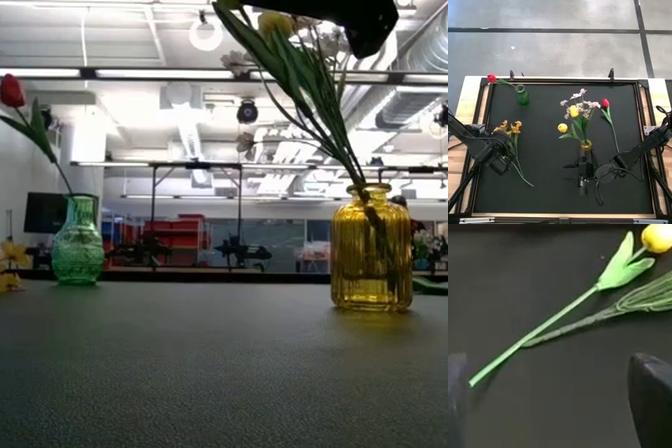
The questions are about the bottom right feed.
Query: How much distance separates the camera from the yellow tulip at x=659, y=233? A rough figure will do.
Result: 48 cm
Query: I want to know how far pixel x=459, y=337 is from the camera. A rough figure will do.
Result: 38 cm
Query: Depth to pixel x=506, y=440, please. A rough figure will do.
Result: 30 cm
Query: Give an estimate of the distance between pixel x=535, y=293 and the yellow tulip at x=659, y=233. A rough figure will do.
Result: 16 cm
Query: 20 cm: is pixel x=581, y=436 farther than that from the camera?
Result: Yes
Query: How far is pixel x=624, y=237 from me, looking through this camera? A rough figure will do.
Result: 52 cm
